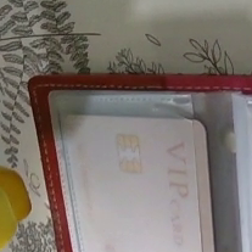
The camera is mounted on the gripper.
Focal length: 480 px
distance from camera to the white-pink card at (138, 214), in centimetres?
14.3 cm

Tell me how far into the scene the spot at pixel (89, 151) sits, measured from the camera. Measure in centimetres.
15.2 cm

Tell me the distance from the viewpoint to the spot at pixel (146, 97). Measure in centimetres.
13.4 cm

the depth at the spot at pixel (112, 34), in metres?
0.147 m

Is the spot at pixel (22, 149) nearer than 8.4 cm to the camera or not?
nope

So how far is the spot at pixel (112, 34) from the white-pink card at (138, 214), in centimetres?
5.4 cm

